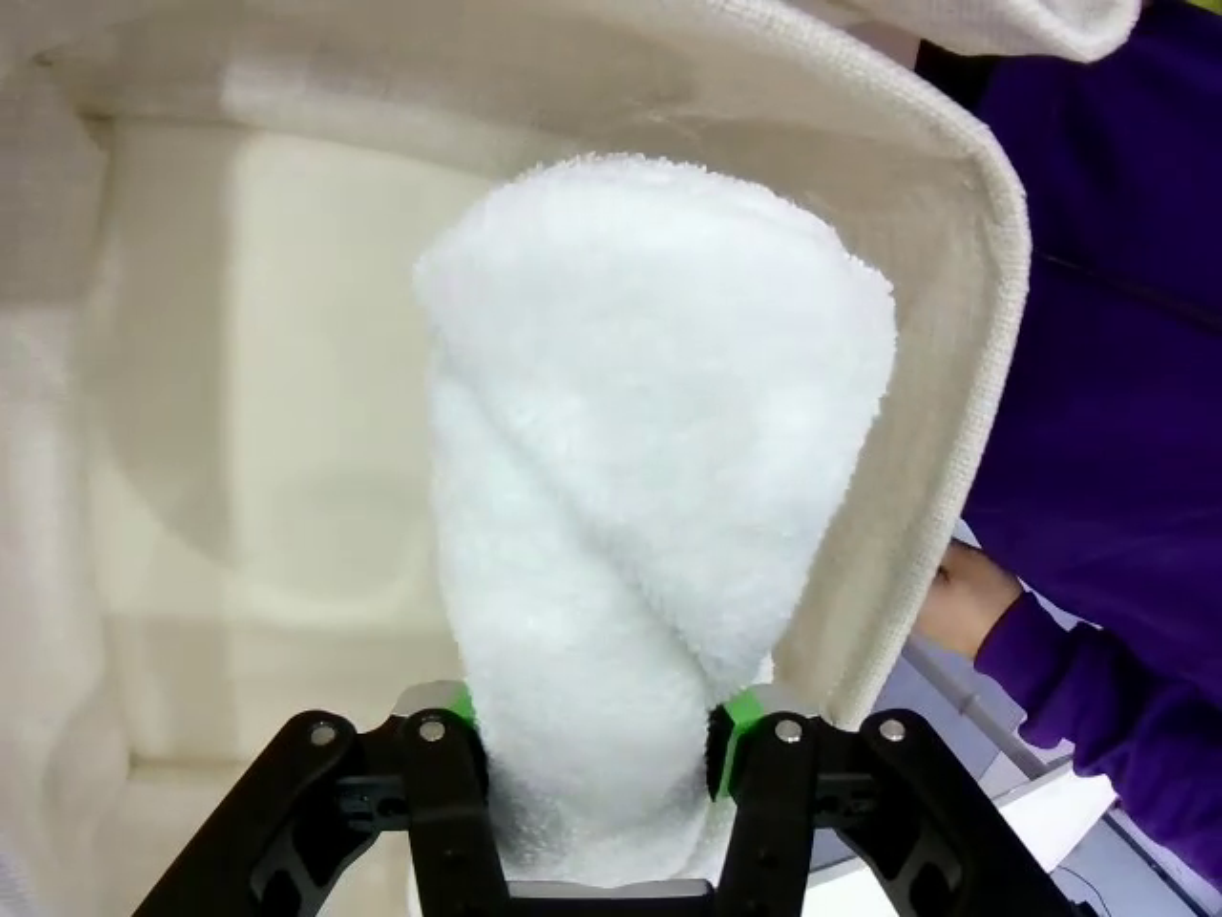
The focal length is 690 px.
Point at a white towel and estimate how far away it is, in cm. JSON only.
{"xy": [640, 480], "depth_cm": 9.4}
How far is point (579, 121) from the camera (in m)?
0.153
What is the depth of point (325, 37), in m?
0.106
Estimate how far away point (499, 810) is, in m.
0.114
